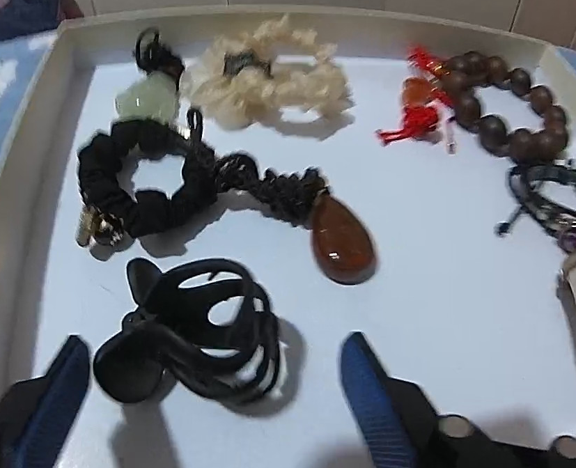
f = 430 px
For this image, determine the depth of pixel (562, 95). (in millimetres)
I'd estimate 251 mm.
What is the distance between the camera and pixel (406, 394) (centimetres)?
Pixel (406, 394) sits about 8.8 cm away.
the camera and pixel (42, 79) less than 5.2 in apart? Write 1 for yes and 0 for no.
0
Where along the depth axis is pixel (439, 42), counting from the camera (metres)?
Approximately 0.248 m.
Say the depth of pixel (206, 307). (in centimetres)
It's roughly 12.3 cm from the lens.
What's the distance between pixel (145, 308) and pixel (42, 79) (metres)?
About 0.136 m, straight-line.
